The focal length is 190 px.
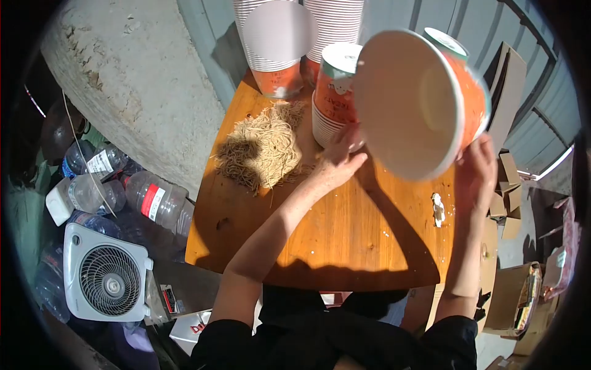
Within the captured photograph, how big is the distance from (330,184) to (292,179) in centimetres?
16.9

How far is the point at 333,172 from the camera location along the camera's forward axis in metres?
0.340

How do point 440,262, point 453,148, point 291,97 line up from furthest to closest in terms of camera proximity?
point 291,97 → point 440,262 → point 453,148

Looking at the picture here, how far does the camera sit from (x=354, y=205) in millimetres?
457

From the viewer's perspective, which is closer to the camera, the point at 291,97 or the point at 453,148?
the point at 453,148

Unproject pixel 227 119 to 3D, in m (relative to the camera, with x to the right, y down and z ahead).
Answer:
(-0.241, -0.199, 0.586)

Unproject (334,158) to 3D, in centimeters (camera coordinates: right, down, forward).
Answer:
(6.8, -3.7, 34.9)

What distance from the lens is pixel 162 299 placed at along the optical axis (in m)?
0.437

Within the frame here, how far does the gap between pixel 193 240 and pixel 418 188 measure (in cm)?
63.1

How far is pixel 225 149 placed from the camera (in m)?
0.534

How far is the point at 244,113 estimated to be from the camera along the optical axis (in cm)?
60.1

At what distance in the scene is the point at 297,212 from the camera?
33.7 cm

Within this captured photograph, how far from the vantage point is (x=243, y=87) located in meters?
0.661

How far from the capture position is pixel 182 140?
0.709m

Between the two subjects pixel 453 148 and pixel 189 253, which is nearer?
pixel 453 148

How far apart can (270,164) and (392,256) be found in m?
0.389

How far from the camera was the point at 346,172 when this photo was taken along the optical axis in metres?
0.345

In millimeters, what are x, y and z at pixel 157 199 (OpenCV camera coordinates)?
(-665, 98, 704)

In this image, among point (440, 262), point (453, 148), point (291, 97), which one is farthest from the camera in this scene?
point (291, 97)

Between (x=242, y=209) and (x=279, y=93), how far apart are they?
39.2 centimetres

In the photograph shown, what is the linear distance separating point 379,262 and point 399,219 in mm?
130

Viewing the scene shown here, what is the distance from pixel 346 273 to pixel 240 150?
16.45 inches
